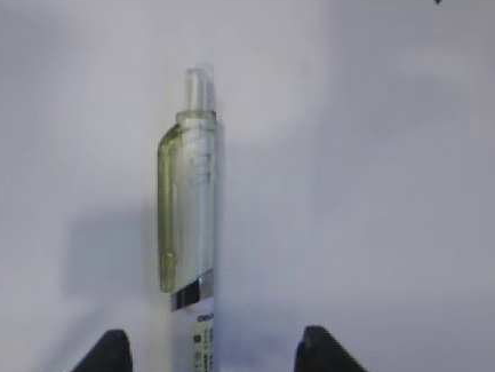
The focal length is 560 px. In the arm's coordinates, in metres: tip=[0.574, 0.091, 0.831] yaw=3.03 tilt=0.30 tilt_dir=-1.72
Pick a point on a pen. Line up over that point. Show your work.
Pen: pixel (194, 307)
Spot straight below the gripper: (207, 309)
Error right in the picture ≈ -0.003 m
Error up in the picture ≈ 0.001 m
Picture right, in the arm's axes = (cos(yaw), sin(yaw)) = (cos(3.03), sin(3.03)) = (-0.994, 0.111)
Picture up, in the arm's axes = (-sin(yaw), cos(yaw)) = (-0.111, -0.994)
Move = error right × picture right + error up × picture up = -0.003 × (-0.994, 0.111) + 0.001 × (-0.111, -0.994) = (0.003, -0.001) m
Target = tip + move = (0.574, 0.091) + (0.003, -0.001) = (0.577, 0.090) m
Distance to move = √(0.003² + (-0.001)²) = 0.003 m
Lined up before the move (within 0.02 m)? 0.003 < 0.02, so yes
